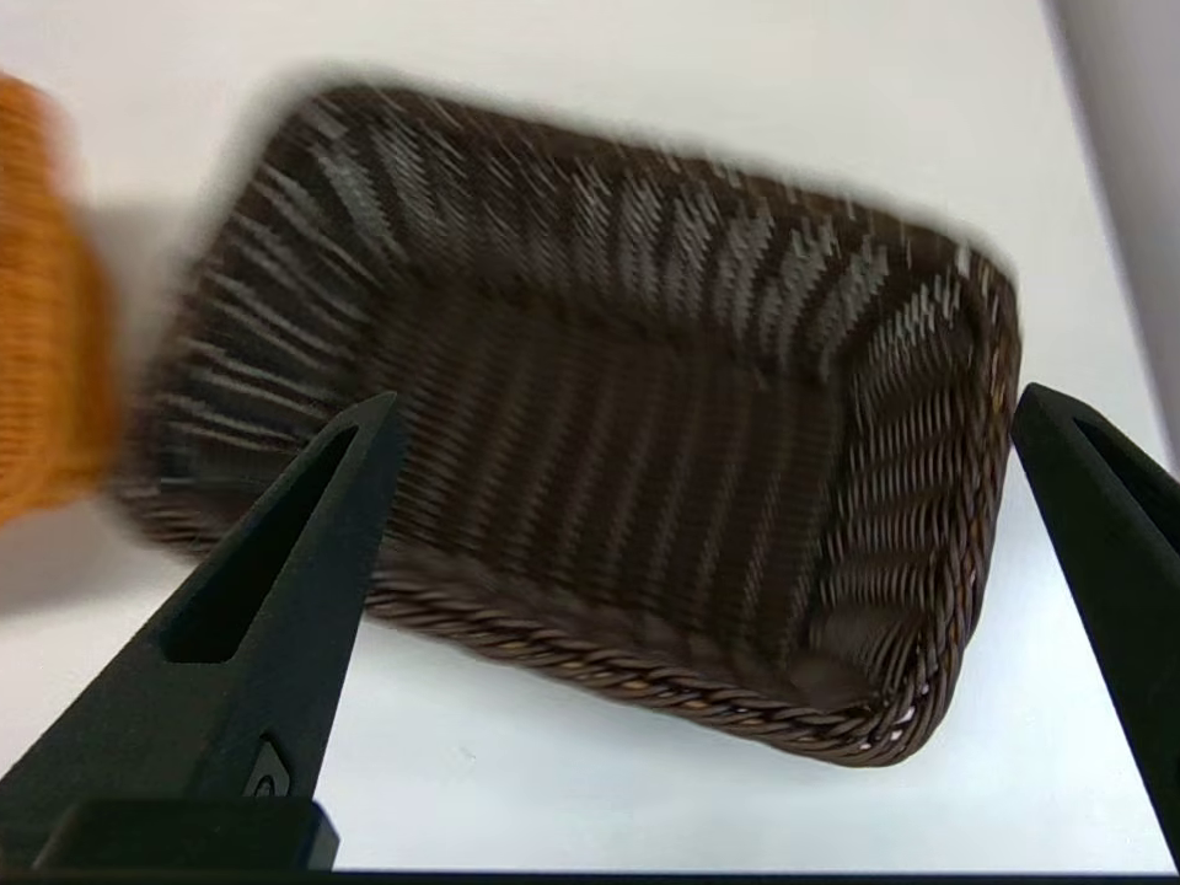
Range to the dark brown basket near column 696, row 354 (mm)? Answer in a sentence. Relative to the camera, the dark brown basket near column 696, row 354 sits at a depth of 358 mm.
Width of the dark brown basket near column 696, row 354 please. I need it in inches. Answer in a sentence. In reality, the dark brown basket near column 696, row 354 is 7.4 in wide.
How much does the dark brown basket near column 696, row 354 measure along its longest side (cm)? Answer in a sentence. Tip to tip, the dark brown basket near column 696, row 354 measures about 28.7 cm.
